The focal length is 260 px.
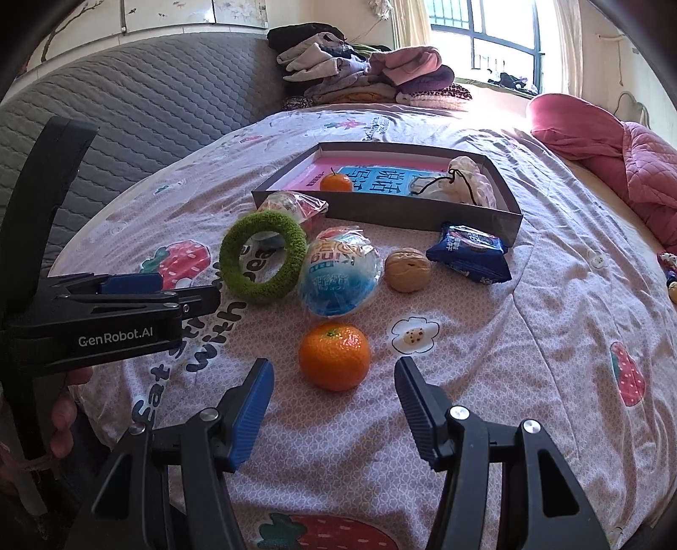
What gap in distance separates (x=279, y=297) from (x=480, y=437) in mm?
154

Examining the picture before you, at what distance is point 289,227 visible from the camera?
0.184m

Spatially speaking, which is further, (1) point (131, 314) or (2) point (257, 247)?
(2) point (257, 247)

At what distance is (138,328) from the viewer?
8.1 centimetres

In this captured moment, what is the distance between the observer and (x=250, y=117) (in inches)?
37.18

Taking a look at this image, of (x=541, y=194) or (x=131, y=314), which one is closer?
(x=131, y=314)

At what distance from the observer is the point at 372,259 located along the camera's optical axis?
159mm

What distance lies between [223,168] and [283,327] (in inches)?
17.60

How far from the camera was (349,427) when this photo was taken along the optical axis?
0.126 m

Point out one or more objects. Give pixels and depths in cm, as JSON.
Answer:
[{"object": "box", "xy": [466, 218], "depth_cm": 22.0}]

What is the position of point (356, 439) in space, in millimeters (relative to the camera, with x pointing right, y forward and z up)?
(11, 120, -75)

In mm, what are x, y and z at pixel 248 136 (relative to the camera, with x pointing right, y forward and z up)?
(-266, 649, 486)

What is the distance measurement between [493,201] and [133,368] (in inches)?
15.23

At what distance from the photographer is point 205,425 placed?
0.224ft

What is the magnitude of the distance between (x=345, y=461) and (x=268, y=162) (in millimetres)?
498

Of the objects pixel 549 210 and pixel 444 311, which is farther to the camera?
pixel 549 210

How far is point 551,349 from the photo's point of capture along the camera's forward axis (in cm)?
13.4

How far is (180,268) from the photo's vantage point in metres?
0.233
